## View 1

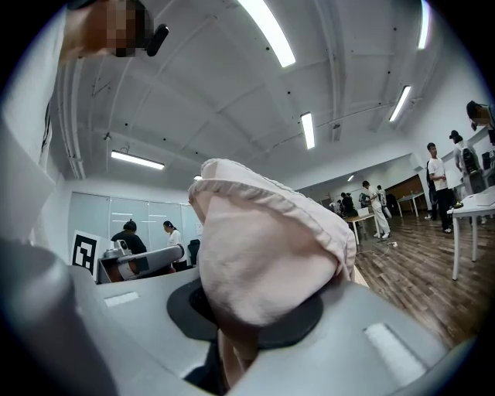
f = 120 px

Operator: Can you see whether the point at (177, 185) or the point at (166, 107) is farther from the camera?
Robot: The point at (177, 185), I'd say.
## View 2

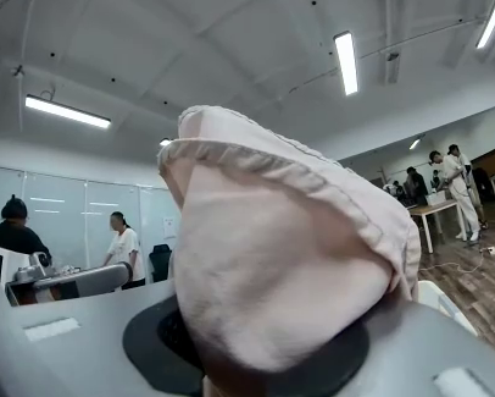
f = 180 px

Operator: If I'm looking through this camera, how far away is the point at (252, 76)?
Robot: Depth: 2.76m.
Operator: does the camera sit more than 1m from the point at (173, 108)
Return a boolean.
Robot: True
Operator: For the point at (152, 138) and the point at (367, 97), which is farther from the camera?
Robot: It's the point at (152, 138).
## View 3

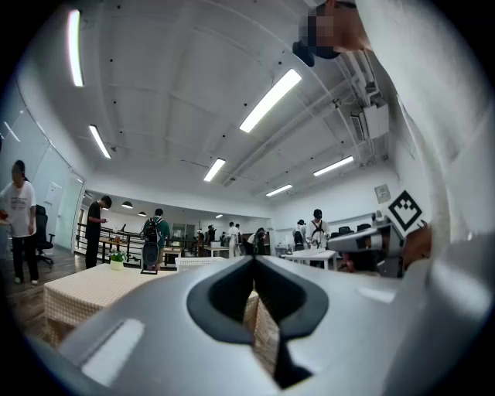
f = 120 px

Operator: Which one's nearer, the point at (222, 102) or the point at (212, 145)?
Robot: The point at (222, 102) is the nearer one.
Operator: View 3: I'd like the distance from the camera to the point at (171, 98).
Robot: Roughly 1.71m from the viewpoint.
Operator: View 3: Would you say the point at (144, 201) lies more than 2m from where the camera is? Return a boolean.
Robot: True
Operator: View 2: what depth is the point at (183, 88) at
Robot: Its depth is about 2.75m.
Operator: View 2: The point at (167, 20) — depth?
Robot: Maybe 1.51m.
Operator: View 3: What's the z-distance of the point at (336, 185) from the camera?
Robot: That's 3.77m.
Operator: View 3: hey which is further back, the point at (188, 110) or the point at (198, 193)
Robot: I'd go with the point at (198, 193).
